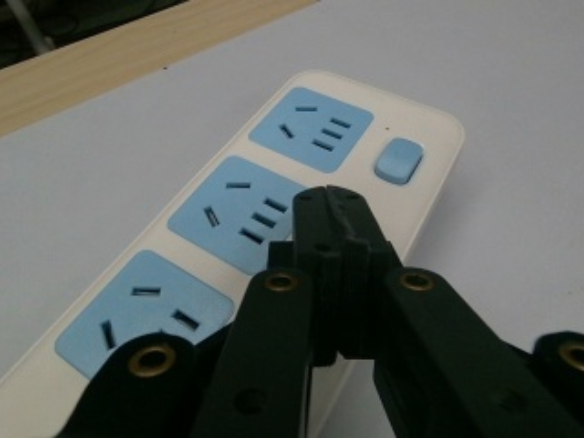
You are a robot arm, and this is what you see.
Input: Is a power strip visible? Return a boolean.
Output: True
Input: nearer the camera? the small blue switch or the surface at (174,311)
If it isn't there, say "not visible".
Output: The surface at (174,311).
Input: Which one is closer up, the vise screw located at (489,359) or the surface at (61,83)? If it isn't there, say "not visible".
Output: not visible
